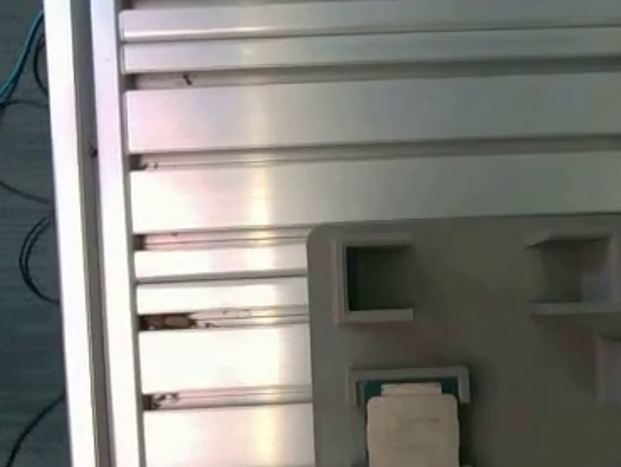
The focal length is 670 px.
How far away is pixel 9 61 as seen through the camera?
1222 mm

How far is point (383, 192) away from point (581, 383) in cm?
13.7

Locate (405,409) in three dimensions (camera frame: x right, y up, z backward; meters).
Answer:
(0.044, -0.082, -0.302)

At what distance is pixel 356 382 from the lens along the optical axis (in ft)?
1.011

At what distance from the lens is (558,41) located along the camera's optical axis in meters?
0.335

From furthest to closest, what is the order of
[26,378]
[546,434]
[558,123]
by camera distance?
[26,378] > [558,123] > [546,434]

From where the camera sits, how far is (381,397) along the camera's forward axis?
30.3 centimetres

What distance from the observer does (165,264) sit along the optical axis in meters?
0.338

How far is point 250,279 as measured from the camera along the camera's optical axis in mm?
334

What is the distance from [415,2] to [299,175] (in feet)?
0.342

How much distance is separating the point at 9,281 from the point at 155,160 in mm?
959

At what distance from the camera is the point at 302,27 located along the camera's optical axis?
1.129ft

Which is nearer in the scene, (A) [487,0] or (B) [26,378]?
(A) [487,0]

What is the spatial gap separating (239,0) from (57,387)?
3.253 ft

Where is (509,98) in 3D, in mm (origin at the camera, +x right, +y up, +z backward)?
(100, 67, -333)

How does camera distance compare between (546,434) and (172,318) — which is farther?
(172,318)

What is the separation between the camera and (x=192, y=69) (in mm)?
347

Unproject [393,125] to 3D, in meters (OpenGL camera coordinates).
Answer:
(0.042, 0.053, -0.336)

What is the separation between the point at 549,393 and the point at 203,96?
226 millimetres

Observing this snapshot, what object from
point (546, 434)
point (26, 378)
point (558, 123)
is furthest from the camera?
point (26, 378)

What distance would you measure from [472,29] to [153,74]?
162 millimetres

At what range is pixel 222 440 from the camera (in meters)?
0.327

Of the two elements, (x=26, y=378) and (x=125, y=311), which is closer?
(x=125, y=311)
